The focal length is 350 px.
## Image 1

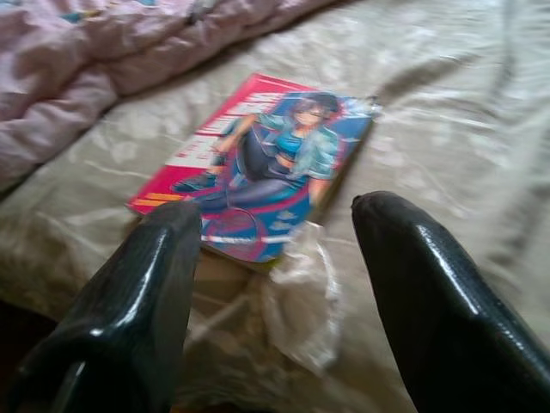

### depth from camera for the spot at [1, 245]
0.325 m

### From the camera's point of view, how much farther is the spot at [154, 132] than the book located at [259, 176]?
0.069 m

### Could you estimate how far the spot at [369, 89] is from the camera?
0.364 m

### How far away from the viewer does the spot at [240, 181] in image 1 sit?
0.287 m

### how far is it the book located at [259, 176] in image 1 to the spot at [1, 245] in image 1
0.256 m

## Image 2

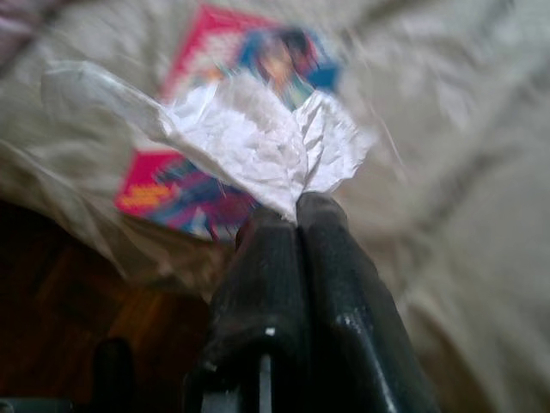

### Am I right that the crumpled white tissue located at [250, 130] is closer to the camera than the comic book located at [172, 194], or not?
Yes

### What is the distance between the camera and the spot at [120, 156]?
0.288 m

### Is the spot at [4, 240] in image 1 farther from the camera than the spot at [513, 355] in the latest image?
Yes

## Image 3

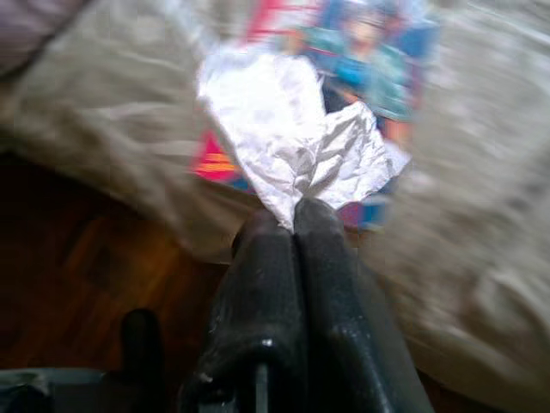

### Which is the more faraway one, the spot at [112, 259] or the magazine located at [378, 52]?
The spot at [112, 259]

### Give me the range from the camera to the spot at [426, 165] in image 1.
0.297 m

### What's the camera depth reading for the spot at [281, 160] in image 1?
0.295 m

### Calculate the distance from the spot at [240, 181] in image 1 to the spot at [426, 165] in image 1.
0.161 m

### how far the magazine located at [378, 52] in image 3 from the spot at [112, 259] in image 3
0.782 m

